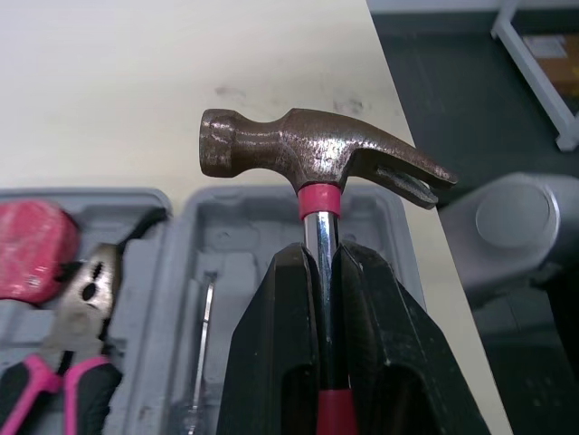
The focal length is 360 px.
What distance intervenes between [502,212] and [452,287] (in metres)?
0.145

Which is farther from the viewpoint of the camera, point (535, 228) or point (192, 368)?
point (535, 228)

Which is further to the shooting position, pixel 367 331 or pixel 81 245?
pixel 81 245

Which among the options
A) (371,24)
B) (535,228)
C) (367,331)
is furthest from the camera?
(371,24)

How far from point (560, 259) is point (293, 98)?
0.780 ft

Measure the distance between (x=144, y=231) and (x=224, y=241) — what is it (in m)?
0.044

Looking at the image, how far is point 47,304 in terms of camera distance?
0.584 feet

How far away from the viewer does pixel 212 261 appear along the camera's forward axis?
18.3cm

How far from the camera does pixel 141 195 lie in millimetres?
200

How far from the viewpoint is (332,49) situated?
0.995 ft

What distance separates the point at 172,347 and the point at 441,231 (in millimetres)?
156

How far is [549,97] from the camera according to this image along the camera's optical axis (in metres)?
1.111

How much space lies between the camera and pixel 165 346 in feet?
0.505

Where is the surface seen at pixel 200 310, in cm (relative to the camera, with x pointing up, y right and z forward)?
(-4.2, -4.2, 16.8)

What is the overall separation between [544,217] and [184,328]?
270 millimetres

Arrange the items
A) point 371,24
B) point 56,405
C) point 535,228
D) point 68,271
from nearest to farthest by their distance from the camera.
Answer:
point 56,405, point 68,271, point 535,228, point 371,24

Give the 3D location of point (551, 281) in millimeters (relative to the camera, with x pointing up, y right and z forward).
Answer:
(-50, 215, 290)

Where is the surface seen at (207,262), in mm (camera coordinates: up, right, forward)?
(-21, -42, 183)

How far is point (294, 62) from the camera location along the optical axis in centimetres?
29.4

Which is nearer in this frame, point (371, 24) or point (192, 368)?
point (192, 368)

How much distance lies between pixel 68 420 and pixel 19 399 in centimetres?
2.3

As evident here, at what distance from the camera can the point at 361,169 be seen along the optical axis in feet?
0.359

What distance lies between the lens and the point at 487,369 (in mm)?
169
